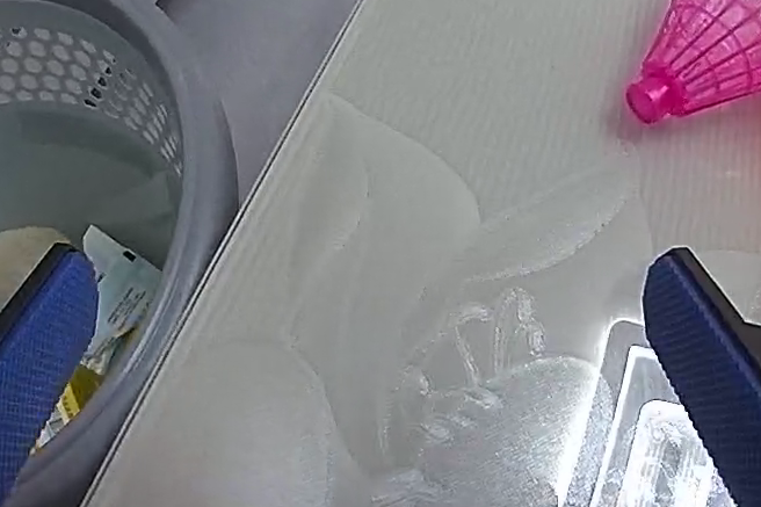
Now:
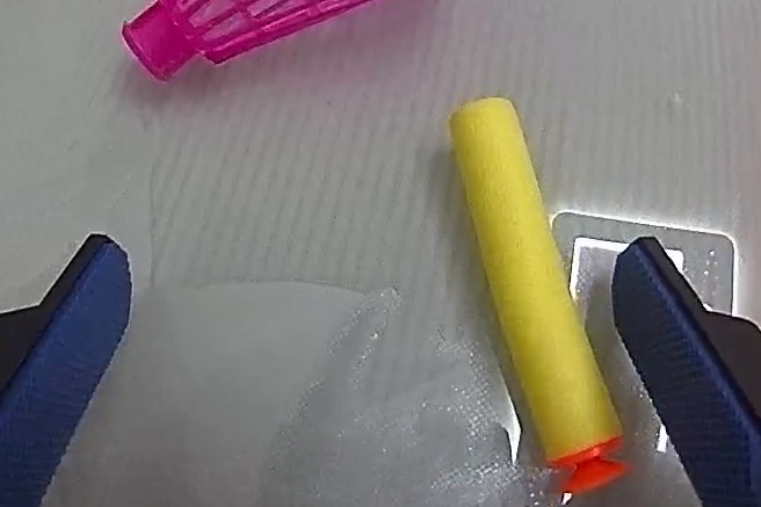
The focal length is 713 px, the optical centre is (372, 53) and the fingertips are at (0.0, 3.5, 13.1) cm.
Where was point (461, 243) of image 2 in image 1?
out of view
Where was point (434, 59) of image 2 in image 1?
out of view
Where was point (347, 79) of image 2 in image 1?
[743, 130]
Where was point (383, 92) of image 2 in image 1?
out of view
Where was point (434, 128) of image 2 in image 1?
out of view
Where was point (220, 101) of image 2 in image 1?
[673, 138]
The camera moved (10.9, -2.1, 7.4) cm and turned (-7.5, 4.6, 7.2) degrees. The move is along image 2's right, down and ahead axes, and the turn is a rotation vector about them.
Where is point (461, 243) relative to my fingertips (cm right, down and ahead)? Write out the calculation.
Match in image 1: out of view, so can't triangulate
Depth ≈ 12.4 cm
Right of the camera = (x − centre x) × depth / focal length = (461 − 372) × 12.4 / 713 = 1.5 cm
Down from the camera = (y − centre y) × depth / focal length = (243 − 53) × 12.4 / 713 = 3.3 cm
From the fingertips = (right, down, depth) − fingertips = (1.5, 3.3, 12.4) − (0.0, 3.5, 13.1) = (1.5, -0.2, -0.7) cm
Between the fingers? yes
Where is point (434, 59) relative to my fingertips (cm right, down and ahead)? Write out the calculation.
Match in image 1: out of view, so can't triangulate
Depth ≈ 14.7 cm
Right of the camera = (x − centre x) × depth / focal length = (434 − 372) × 14.7 / 713 = 1.3 cm
Down from the camera = (y − centre y) × depth / focal length = (59 − 53) × 14.7 / 713 = 0.1 cm
From the fingertips = (right, down, depth) − fingertips = (1.3, 0.1, 14.7) − (0.0, 3.5, 13.1) = (1.3, -3.4, 1.6) cm
Between the fingers? no
